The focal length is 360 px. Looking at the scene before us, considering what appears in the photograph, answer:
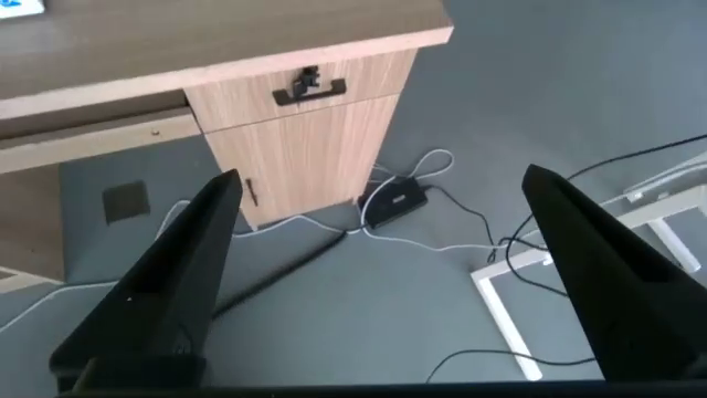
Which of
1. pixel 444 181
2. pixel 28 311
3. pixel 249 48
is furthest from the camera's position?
pixel 444 181

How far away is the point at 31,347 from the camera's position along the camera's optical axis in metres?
0.83

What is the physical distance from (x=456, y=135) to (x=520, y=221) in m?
0.37

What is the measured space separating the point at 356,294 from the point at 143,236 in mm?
602

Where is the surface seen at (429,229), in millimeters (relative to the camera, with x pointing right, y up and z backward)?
(245, -100, -1140)

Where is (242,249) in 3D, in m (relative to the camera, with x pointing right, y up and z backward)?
(-0.312, -0.147, -1.027)

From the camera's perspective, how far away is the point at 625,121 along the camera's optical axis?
144.3 cm

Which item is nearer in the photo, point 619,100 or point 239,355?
point 239,355

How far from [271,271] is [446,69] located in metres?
1.00

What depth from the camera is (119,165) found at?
3.305 feet

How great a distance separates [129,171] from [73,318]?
15.62 inches

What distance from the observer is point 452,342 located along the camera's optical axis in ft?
3.43

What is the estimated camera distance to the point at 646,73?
1549 mm

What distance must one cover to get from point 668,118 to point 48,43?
6.507 ft

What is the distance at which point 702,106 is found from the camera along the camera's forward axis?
1.53 meters

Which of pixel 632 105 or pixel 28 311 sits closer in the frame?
pixel 28 311

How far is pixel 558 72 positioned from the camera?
58.26 inches

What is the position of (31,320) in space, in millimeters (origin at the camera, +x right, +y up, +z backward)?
(-759, -291, -847)

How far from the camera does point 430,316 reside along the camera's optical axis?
3.471ft

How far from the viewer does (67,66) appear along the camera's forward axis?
0.38 meters

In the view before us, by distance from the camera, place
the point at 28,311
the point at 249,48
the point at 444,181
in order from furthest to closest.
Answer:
1. the point at 444,181
2. the point at 28,311
3. the point at 249,48

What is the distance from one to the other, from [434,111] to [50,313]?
1.27 meters
